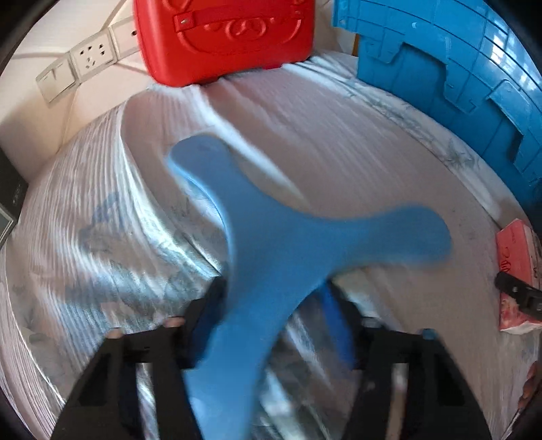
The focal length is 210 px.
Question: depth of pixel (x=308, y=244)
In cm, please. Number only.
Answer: 11.8

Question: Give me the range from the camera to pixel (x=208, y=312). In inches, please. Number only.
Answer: 3.2

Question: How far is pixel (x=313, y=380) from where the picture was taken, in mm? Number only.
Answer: 91

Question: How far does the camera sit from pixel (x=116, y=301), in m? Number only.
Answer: 0.110

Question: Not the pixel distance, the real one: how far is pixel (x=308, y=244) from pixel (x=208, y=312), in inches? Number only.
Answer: 2.6

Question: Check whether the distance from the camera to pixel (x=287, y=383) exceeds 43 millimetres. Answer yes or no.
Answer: yes

